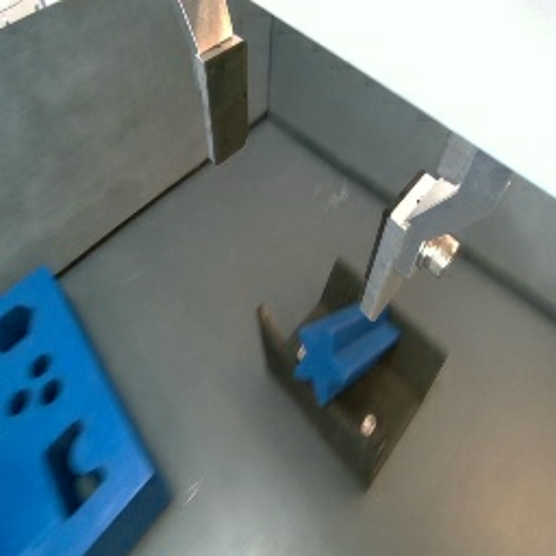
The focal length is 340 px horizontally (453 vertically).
- the spot at pixel x=378, y=114 depth from viewpoint (mm): 429
- sensor-to-spot at pixel x=100, y=253 distance (mm): 431
- sensor-to-spot at pixel x=187, y=133 distance (mm): 479
- lens-to-spot at pixel x=209, y=305 distance (mm): 376
